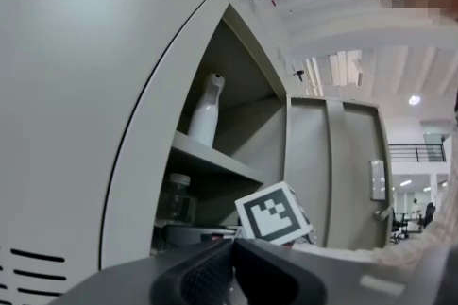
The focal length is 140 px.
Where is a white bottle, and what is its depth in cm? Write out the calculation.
Pixel: (206, 110)
Edge pixels: (196, 107), (218, 111)
Span in the image = sqrt((218 - 196)**2 + (111 - 107)**2) = 22 px
Actual span ~ 4.5 cm
Depth = focal length * actual span / span in the image = 140 * 4.5 / 22 = 28.6 cm
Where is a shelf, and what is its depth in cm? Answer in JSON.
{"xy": [218, 160], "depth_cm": 20.8}
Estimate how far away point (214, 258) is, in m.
0.08
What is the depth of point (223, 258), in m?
0.09
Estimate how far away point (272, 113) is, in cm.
35.6
